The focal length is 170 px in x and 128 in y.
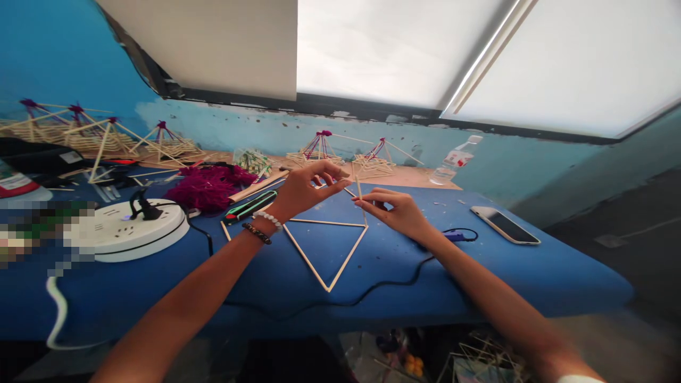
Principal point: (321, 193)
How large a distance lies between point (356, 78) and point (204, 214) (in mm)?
715

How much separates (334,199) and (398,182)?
31.4 cm

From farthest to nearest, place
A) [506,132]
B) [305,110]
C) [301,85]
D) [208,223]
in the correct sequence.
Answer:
[506,132] → [305,110] → [301,85] → [208,223]

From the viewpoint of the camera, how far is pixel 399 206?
0.864 feet

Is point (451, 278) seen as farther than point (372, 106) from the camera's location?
No

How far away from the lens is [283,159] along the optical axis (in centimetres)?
67.8

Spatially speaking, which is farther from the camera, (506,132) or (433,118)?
(506,132)

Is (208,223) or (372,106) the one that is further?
(372,106)

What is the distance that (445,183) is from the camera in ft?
2.140

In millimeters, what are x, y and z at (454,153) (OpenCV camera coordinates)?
(452, -180, 575)

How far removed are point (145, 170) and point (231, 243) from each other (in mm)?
528

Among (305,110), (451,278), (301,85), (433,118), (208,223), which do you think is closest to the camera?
(451,278)

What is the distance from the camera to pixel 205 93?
0.567 metres

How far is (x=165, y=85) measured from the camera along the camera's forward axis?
54.7cm

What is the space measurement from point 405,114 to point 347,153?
0.289 meters

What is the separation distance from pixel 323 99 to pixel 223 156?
47.1 centimetres

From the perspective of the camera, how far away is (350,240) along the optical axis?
339 millimetres

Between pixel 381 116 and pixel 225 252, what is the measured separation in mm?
753

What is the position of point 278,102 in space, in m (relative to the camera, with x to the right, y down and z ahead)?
(-0.154, -0.424, 0.600)

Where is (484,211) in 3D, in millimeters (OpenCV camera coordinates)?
(478, 71, 496)

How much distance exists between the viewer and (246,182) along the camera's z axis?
0.485 metres

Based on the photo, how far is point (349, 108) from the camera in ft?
2.060

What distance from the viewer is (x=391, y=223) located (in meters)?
0.272
